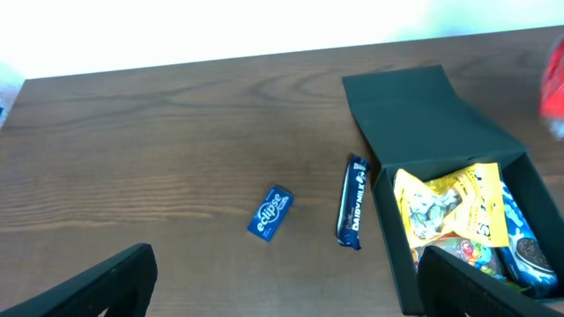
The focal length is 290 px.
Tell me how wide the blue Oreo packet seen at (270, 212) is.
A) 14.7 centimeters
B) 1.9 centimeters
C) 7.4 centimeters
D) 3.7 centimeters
D

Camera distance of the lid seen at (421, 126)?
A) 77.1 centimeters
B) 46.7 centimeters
B

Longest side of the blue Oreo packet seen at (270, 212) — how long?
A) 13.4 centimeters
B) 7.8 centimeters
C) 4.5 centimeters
B

